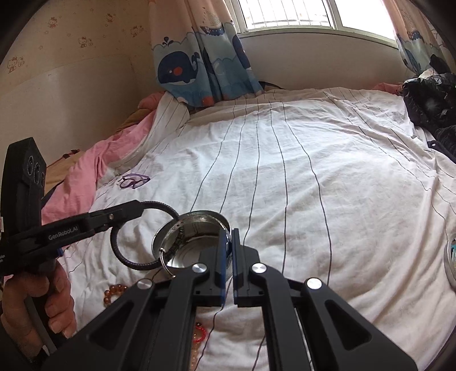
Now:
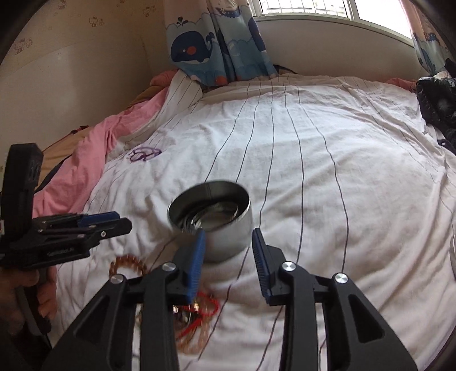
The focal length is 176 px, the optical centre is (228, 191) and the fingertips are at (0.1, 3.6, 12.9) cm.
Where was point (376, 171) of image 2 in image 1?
[363, 188]
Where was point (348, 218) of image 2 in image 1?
[331, 243]
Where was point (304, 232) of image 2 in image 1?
[286, 260]
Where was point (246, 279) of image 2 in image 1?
[230, 309]
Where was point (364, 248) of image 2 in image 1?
[349, 272]
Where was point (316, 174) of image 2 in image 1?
[300, 198]
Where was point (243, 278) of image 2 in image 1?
[227, 308]
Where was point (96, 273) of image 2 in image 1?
[92, 301]
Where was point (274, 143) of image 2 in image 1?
[258, 167]
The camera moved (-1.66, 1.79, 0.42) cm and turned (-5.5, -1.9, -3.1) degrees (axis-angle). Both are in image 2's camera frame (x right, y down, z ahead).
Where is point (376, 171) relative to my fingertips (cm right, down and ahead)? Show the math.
Same point in image 1: (363, 188)
Lens distortion: too large to triangulate
Depth by eye ≈ 20.3 cm
Right of the camera ≈ 23.4 cm
Down from the camera ≈ -3.2 cm
Offset = (right, down, depth) - fingertips = (23.4, -3.2, 20.3) - (0.1, 3.6, 12.9) = (23.3, -6.8, 7.4) cm
Is that point where the fingertips would close? no
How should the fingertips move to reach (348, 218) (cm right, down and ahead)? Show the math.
Same point in image 1: (331, 243)
Lens distortion: too large to triangulate
Depth by eye ≈ 16.4 cm
Right of the camera ≈ 13.5 cm
Down from the camera ≈ 3.0 cm
Offset = (right, down, depth) - fingertips = (13.5, 3.0, 16.4) - (0.1, 3.6, 12.9) = (13.4, -0.6, 3.5) cm
Is that point where the fingertips would close? no
